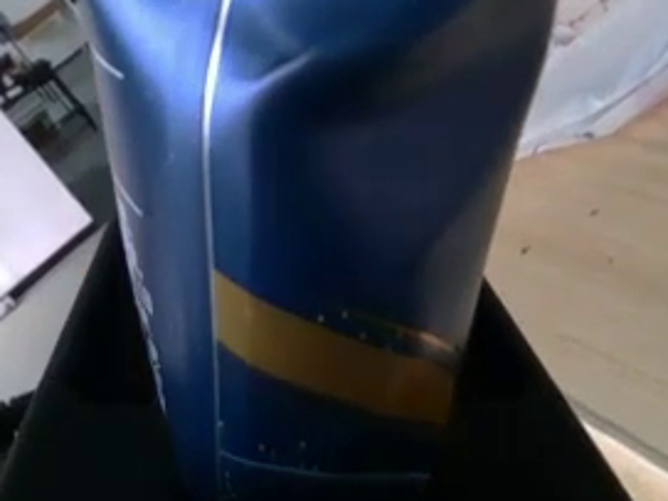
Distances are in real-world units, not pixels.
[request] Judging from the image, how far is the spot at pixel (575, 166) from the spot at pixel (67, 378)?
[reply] ~37.4 centimetres
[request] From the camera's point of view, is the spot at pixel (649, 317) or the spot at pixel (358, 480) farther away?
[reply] That's the spot at pixel (649, 317).
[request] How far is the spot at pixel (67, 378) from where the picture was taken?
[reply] 7.8 centimetres from the camera.
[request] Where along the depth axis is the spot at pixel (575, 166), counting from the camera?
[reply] Depth: 41.9 centimetres.
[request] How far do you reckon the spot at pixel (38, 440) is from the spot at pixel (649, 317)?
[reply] Roughly 29.1 centimetres.
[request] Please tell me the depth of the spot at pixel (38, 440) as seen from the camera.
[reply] The depth is 7.2 centimetres.
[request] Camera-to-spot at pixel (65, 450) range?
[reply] About 7.2 centimetres.
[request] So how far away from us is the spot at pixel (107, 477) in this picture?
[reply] 7.1 centimetres.
